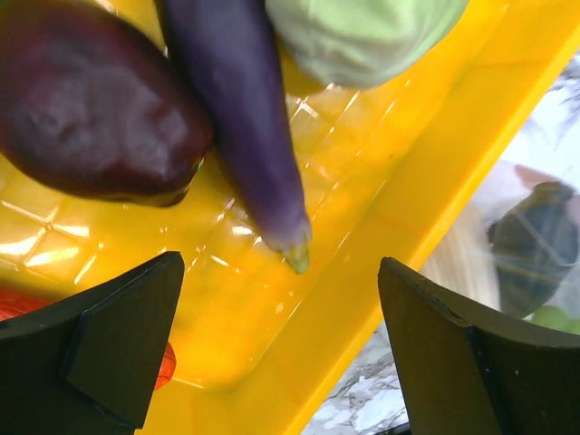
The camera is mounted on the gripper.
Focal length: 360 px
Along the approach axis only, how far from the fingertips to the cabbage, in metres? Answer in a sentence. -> It's 0.064 m.
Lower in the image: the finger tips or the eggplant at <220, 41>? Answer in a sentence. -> The finger tips are lower in the image.
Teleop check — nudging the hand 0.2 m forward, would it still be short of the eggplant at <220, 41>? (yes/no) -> no
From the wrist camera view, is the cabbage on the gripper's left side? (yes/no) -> no
